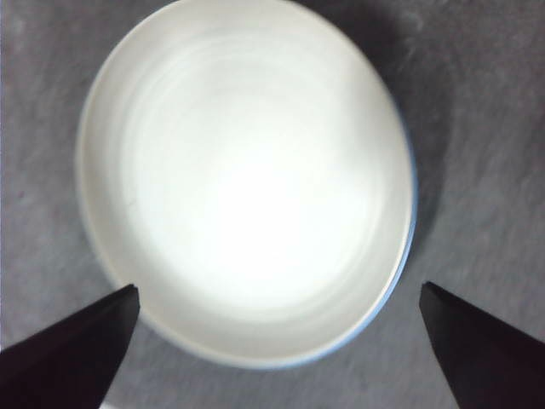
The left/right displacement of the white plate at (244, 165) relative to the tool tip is 2.2 cm left.
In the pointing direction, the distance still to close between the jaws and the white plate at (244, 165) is 12.9 cm.
